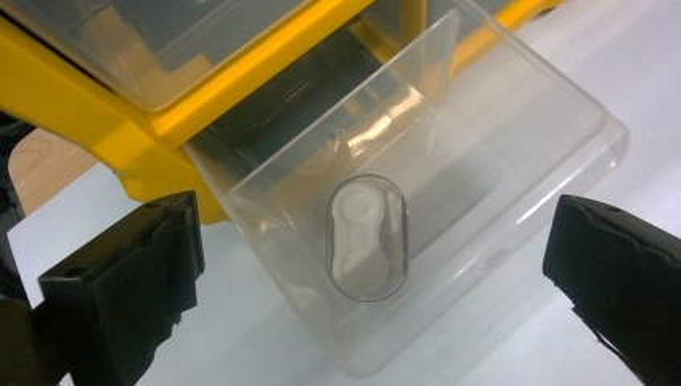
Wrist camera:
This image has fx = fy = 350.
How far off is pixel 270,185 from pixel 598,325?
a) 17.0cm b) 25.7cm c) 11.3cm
c
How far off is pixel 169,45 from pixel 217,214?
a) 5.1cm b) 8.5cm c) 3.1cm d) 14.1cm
b
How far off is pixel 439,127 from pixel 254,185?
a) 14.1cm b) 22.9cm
a
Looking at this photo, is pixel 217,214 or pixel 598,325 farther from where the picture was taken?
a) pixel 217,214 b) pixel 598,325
a
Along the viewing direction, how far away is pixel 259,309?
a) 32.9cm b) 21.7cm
b
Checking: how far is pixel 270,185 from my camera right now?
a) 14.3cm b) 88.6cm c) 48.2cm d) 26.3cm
a
